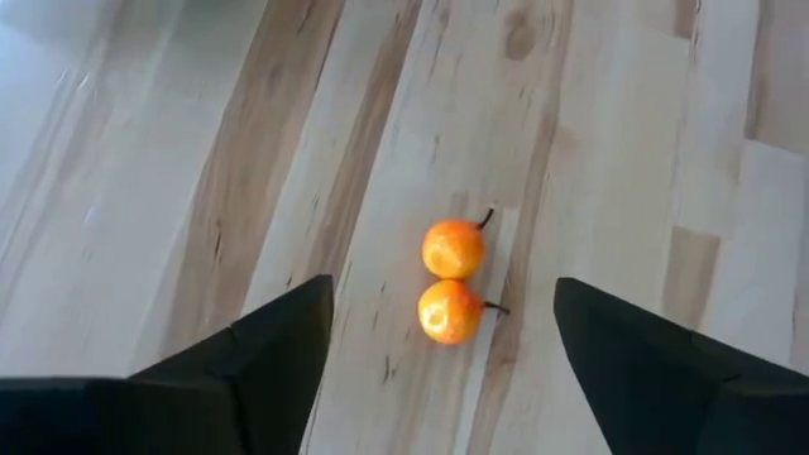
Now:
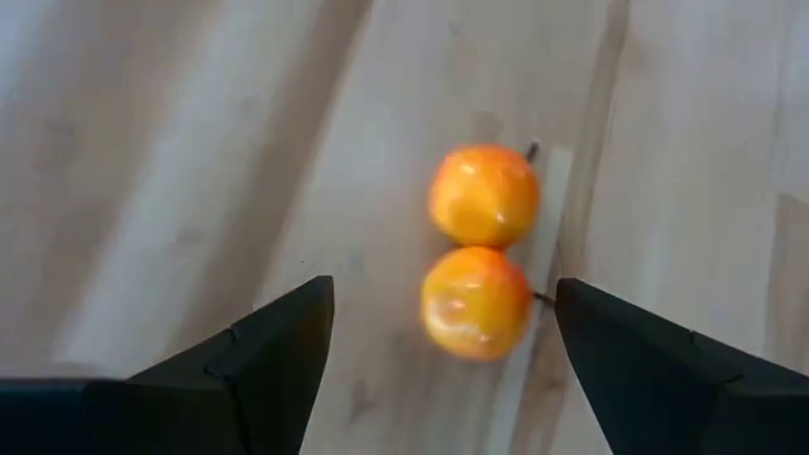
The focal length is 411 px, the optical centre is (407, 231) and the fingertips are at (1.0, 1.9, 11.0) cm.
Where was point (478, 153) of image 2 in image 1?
[447, 226]
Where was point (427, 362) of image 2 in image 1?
[426, 346]
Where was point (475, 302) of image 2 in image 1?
[447, 312]
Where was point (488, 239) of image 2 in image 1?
[454, 276]
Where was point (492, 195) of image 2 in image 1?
[454, 252]
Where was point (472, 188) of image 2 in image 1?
[443, 248]
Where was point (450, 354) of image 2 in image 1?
[438, 342]
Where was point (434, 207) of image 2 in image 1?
[424, 258]
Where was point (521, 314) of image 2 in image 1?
[476, 318]
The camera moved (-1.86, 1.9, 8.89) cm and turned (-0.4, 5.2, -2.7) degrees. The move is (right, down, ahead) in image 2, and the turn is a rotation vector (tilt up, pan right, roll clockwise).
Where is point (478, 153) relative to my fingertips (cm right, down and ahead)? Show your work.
Same point in image 1: (447, 226)
Lens distortion: small
With the camera's turn undone = (447, 226) rotated by (0.4, -5.2, 2.7) degrees = (410, 224)
Parallax in y = 224 - 153 = 71 px
Pixels from centre = 224 - 231 = -7 px
Depth = (focal length * move down - pixels from centre * move ahead) / parallax = (411 * 1.9 - (-7) * 8.89) / 71 = (780.9 - (-62.23)) / 71 = 843.13 / 71 = 11.9 cm
Right of the camera = (x - centre x) * depth / focal length = (478 - 407) * 11.9 / 411 = 2.1 cm
Down from the camera = (y - centre y) * depth / focal length = (153 - 231) * 11.9 / 411 = -2.3 cm
From the fingertips = (right, down, depth) - fingertips = (2.1, -2.3, 11.9) - (1.0, 1.9, 11.0) = (1.1, -4.2, 0.9) cm
Between the fingers? no
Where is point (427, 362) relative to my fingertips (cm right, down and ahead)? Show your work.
Same point in image 1: (426, 346)
Lens distortion: small
With the camera's turn undone = (426, 346) rotated by (0.4, -5.2, 2.7) degrees = (383, 343)
Parallax in x = 383 - 427 = -44 px
Pixels from centre = 383 - 407 = -24 px
Depth = (focal length * move right - pixels from centre * move ahead) / parallax = (411 * (-1.86) - (-24) * 8.89) / (-44) = (-764.46 - (-213.36)) / (-44) = -551.1 / (-44) = 12.5 cm
Right of the camera = (x - centre x) * depth / focal length = (427 - 407) * 12.5 / 411 = 0.6 cm
Down from the camera = (y - centre y) * depth / focal length = (362 - 231) * 12.5 / 411 = 4.0 cm
From the fingertips = (right, down, depth) - fingertips = (0.6, 4.0, 12.5) - (1.0, 1.9, 11.0) = (-0.4, 2.1, 1.5) cm
Between the fingers? no
